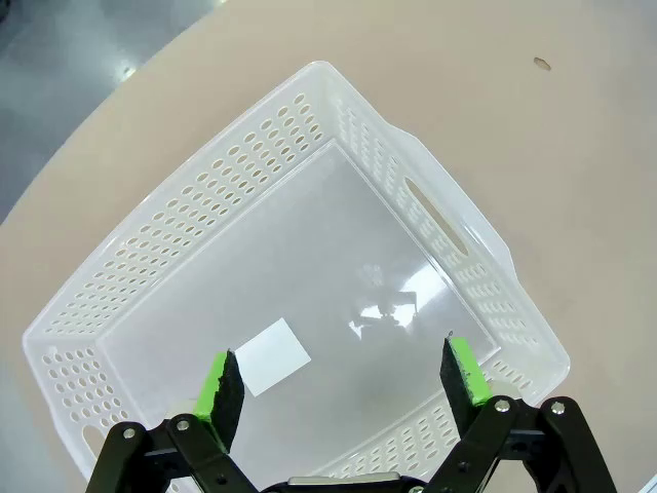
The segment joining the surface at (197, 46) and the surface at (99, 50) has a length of 1689 mm.
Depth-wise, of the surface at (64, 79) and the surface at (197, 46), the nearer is the surface at (197, 46).
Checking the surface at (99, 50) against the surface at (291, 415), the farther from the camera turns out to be the surface at (99, 50).
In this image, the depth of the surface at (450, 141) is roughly 247 mm.
